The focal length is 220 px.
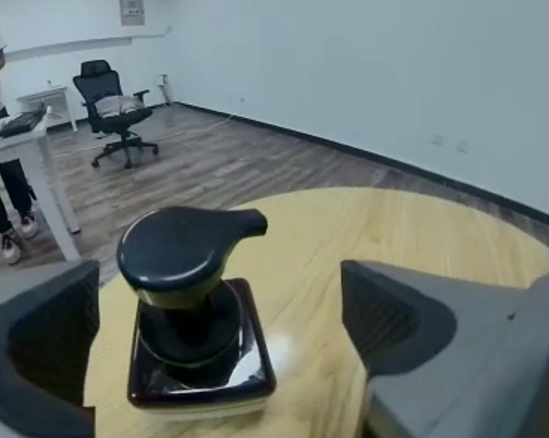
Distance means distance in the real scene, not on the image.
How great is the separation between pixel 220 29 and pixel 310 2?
1.537 m

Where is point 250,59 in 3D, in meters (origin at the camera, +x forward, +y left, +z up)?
(2.464, 0.247, 2.084)

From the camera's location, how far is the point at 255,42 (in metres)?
2.281

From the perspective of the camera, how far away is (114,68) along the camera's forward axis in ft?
9.354

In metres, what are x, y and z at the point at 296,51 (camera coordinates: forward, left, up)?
(2.074, -0.328, 1.817)

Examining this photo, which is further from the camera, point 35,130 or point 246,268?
point 35,130

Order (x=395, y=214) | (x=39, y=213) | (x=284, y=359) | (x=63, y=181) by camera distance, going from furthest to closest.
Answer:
(x=63, y=181)
(x=39, y=213)
(x=395, y=214)
(x=284, y=359)

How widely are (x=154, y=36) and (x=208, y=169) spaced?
3.699 m

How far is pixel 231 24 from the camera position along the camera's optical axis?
2.309m

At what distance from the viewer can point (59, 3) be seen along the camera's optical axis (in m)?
1.454

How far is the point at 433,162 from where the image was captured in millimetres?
1915

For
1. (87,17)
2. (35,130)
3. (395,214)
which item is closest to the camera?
(395,214)

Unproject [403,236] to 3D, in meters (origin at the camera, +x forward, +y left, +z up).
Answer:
(0.295, -0.168, -0.029)

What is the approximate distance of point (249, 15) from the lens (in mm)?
2091

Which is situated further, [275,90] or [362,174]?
[275,90]

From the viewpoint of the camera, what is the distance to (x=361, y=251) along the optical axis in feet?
0.906

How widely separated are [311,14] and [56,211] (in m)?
2.691

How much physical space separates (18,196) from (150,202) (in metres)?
0.951

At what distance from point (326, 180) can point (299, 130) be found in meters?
1.025

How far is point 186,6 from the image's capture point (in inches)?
99.35

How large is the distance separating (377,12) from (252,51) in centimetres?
163.2

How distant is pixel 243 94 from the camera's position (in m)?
2.861

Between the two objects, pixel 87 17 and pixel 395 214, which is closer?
pixel 395 214
